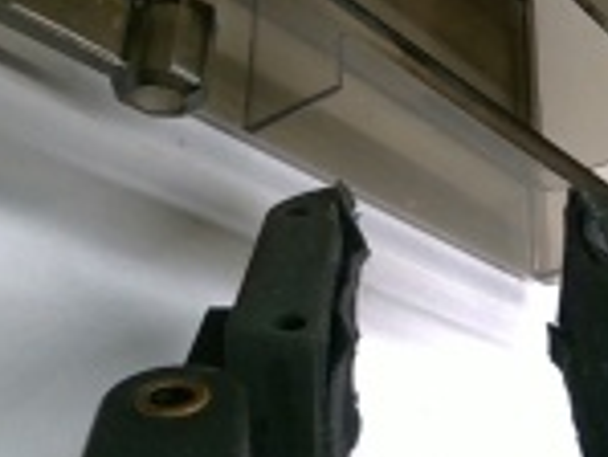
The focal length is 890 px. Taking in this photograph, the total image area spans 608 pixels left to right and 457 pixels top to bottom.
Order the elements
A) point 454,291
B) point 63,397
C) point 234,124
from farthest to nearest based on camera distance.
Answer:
1. point 454,291
2. point 234,124
3. point 63,397

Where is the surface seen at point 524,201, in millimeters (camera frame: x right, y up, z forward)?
(45, 5, 176)

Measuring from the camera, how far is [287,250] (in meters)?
0.086

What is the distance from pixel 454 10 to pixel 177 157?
7.9cm

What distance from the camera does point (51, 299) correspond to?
101mm

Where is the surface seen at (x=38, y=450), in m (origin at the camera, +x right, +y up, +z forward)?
(-0.028, -0.024, 0.096)

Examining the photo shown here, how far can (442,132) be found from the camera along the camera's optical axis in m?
0.161

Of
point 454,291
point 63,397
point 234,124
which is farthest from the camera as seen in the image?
point 454,291

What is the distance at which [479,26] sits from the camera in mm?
178

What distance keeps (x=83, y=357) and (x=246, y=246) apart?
1.15 inches

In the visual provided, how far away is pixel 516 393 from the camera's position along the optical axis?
16.2 cm

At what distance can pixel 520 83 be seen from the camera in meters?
0.184

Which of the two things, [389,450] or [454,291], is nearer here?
[389,450]

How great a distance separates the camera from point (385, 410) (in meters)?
0.135

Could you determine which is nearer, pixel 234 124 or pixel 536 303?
pixel 234 124

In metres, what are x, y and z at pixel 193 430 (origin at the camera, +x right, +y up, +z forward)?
(-0.008, -0.015, 0.066)

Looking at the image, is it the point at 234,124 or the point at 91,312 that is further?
the point at 234,124

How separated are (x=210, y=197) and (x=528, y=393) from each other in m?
0.079

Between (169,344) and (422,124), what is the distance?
6.8cm

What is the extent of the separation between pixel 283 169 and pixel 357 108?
0.070 feet

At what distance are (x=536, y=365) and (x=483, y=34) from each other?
67 mm

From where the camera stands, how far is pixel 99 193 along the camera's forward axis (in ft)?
0.358

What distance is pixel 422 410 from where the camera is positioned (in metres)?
0.142
